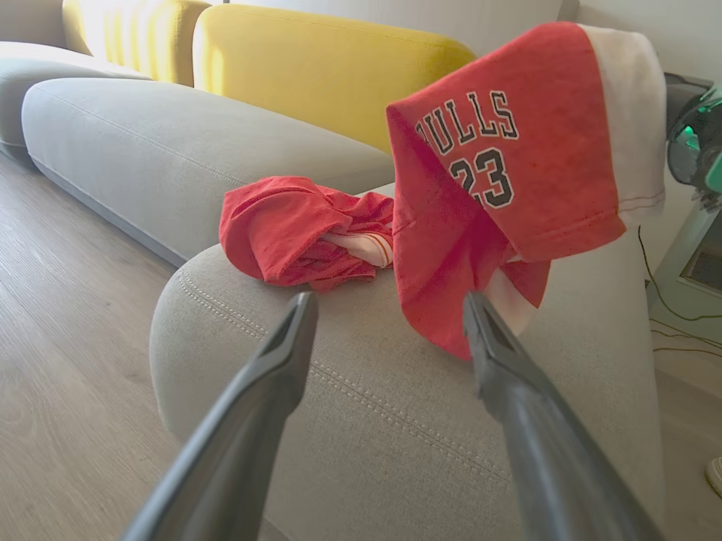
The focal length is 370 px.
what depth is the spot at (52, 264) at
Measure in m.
0.996 m
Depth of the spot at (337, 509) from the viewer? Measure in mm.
341 mm
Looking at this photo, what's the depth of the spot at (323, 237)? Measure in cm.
38.5 cm
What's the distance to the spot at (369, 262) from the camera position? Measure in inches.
16.0 in
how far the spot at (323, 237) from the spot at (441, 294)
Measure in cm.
15.9 cm
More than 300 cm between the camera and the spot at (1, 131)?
Nope
